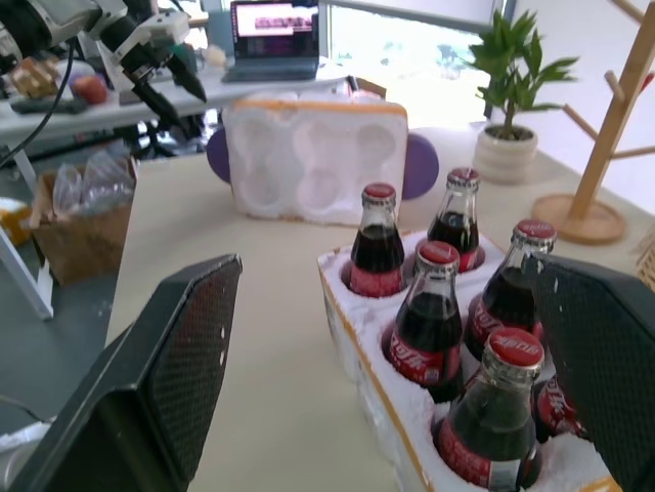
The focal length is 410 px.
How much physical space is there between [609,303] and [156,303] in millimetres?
79

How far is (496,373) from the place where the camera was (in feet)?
0.66

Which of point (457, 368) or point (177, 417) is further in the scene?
point (457, 368)

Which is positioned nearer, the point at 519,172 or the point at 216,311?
the point at 216,311

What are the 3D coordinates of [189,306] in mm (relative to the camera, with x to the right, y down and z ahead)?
(-24, 11, 71)

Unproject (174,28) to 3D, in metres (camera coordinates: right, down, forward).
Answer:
(-0.166, -0.240, 0.442)

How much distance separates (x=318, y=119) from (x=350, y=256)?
24.1 centimetres

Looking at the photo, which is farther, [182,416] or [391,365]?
[391,365]

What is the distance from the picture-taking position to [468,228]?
1.170 feet

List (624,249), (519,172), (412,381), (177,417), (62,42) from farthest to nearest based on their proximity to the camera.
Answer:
(519,172), (624,249), (62,42), (412,381), (177,417)

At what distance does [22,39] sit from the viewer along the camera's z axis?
1.249 ft

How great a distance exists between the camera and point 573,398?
0.08m

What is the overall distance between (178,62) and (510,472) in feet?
1.78

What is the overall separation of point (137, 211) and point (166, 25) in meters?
0.33

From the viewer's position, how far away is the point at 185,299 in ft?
0.23

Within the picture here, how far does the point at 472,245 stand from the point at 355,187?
9.57 inches

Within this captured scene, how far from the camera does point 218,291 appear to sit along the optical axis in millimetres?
85

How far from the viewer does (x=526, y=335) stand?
0.665 ft

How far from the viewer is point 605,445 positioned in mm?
71

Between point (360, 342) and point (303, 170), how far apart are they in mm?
322

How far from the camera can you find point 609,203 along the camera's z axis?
639 mm

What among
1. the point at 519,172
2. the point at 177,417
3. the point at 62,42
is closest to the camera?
the point at 177,417

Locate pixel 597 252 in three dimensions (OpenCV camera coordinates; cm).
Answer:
(37.5, 1.0, 54.9)
